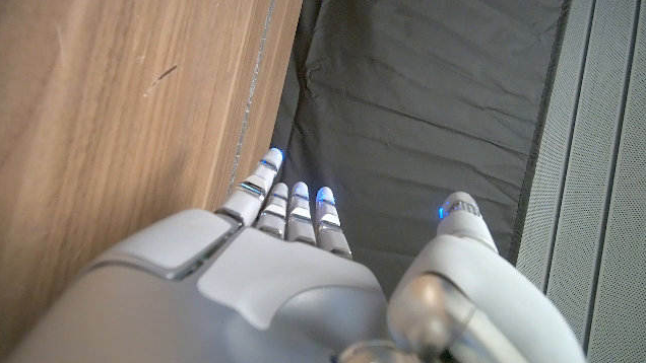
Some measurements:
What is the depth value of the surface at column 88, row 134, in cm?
11.1 centimetres

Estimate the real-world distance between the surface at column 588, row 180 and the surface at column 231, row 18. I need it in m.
1.910 metres

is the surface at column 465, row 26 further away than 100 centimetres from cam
No

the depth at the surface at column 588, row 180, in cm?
125.9 centimetres

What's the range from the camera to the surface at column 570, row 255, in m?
1.159 metres

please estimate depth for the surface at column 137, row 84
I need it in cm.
13.4 centimetres

